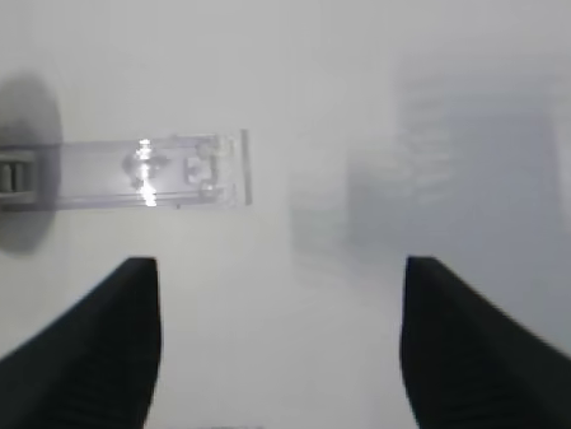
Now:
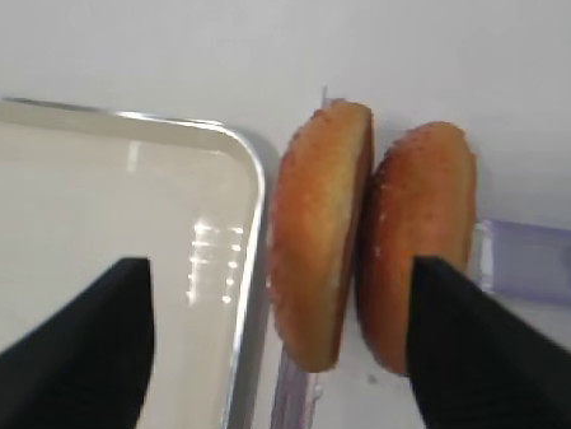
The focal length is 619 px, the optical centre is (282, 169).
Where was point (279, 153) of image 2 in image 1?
out of view
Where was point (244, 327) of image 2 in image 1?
out of view
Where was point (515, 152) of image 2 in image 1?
[72, 80]
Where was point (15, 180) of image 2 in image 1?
out of view
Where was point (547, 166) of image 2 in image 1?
[99, 87]
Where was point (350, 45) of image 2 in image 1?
out of view
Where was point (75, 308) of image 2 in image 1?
on the gripper
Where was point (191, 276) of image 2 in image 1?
out of view
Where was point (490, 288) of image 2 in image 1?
[68, 202]
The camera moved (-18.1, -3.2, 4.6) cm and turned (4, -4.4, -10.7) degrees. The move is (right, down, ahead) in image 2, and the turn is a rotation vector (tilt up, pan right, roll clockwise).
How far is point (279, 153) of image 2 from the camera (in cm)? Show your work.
Same point in image 1: out of view, so can't triangulate
Depth ≈ 29.7 cm
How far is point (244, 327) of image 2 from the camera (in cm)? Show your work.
Same point in image 1: out of view, so can't triangulate
Depth ≈ 27.6 cm
